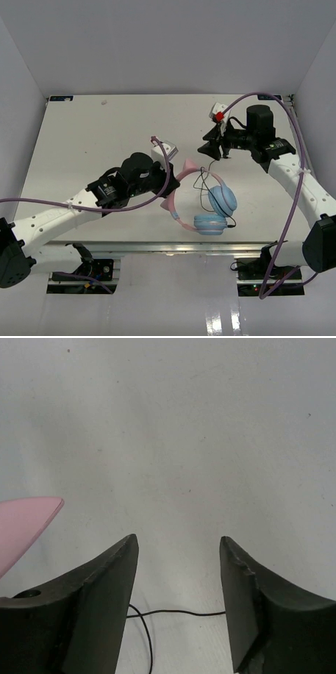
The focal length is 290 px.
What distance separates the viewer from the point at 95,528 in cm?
39.1

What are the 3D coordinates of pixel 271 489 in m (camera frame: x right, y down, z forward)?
(0.148, -0.023, 0.401)

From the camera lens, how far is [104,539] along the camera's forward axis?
1.265ft

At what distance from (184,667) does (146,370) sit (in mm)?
440

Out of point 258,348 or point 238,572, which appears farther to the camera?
point 258,348

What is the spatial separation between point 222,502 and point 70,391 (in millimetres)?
297

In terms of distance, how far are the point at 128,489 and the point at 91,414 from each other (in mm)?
139

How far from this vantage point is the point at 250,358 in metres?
0.48

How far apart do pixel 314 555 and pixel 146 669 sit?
255 millimetres

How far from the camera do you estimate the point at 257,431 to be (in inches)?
17.07

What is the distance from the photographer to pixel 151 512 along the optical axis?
0.40 meters

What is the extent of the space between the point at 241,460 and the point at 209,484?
63 millimetres

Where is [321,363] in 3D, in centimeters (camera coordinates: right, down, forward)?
(26.3, -24.5, 47.4)

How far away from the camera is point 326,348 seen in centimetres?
48.4

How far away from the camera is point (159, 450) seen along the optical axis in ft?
1.40

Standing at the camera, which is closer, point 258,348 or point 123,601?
point 123,601

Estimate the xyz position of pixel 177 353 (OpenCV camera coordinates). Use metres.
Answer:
(0.017, -0.257, 0.488)

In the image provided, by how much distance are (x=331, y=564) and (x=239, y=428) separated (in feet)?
0.78

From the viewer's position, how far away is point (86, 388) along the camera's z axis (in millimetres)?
469

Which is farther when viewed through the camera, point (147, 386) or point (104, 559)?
point (147, 386)

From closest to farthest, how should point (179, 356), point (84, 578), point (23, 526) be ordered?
point (84, 578) → point (23, 526) → point (179, 356)

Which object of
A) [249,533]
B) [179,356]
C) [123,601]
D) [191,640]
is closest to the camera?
[123,601]

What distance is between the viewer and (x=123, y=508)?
399mm
